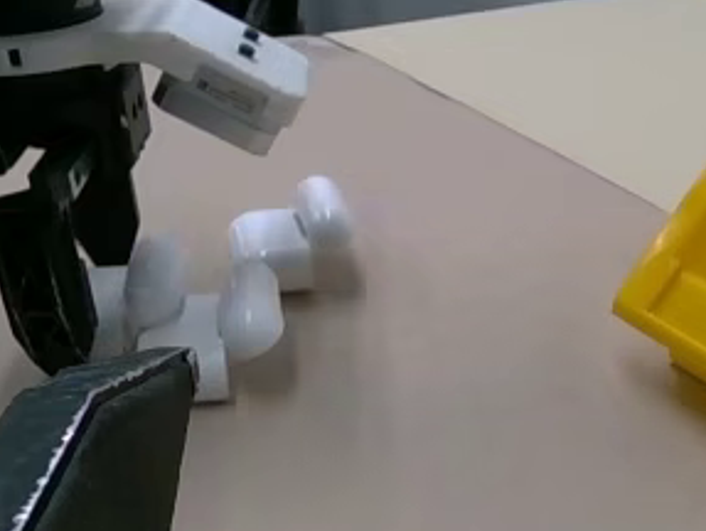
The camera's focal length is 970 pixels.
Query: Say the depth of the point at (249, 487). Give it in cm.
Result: The point at (249, 487) sits about 30.1 centimeters away.
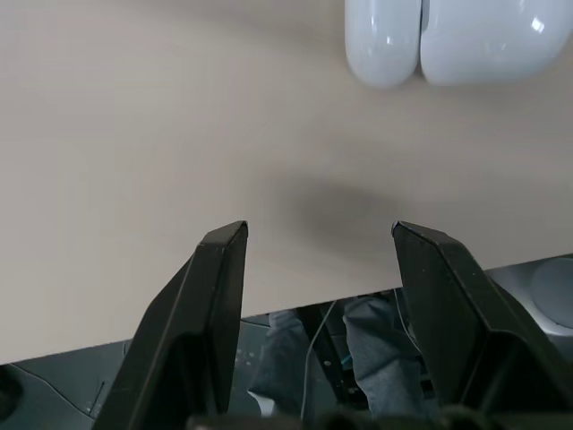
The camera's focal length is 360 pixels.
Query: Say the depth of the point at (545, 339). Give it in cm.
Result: The point at (545, 339) sits about 6.0 centimeters away.
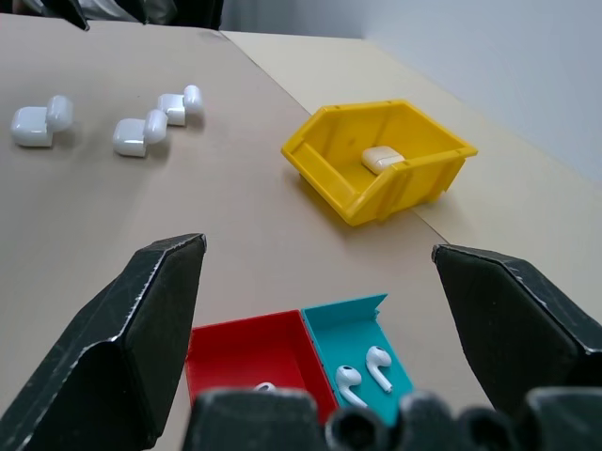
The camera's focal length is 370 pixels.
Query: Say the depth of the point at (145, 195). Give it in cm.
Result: The point at (145, 195) sits about 33.4 centimeters away.
